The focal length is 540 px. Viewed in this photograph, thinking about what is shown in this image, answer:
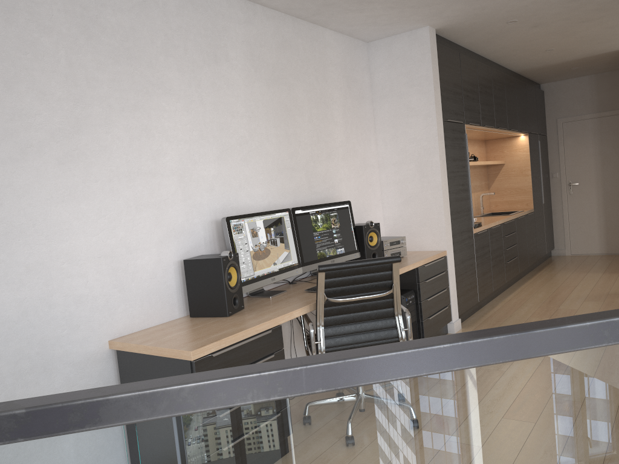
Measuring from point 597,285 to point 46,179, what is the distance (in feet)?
19.3

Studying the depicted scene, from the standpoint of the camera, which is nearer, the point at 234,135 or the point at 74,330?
the point at 74,330

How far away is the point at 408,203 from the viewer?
490 cm

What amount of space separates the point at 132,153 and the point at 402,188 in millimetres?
2767

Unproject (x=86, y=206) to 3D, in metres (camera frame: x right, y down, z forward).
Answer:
(-1.07, -0.12, 2.58)

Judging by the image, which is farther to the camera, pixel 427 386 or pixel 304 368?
pixel 427 386

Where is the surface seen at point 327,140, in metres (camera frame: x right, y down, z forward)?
(0.14, -0.74, 4.33)

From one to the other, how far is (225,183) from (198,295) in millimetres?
768

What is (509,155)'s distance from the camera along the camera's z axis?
757 centimetres

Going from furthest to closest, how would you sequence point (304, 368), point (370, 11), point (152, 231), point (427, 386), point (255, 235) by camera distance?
1. point (370, 11)
2. point (255, 235)
3. point (152, 231)
4. point (427, 386)
5. point (304, 368)

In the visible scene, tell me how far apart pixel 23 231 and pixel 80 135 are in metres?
0.54

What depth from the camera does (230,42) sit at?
3.45 metres

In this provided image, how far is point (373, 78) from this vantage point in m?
4.95

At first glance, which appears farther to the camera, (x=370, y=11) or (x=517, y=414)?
(x=370, y=11)

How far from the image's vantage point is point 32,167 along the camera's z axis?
2371mm

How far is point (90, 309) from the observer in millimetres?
2572

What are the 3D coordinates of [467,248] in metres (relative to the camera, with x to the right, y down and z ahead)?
(1.53, 0.16, 5.19)

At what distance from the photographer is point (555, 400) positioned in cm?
97

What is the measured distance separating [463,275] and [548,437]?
13.8ft

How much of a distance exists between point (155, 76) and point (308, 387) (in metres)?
2.50

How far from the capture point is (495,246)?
595 centimetres

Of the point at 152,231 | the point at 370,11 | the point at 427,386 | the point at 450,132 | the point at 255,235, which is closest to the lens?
the point at 427,386

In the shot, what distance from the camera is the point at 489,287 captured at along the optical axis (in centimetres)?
569
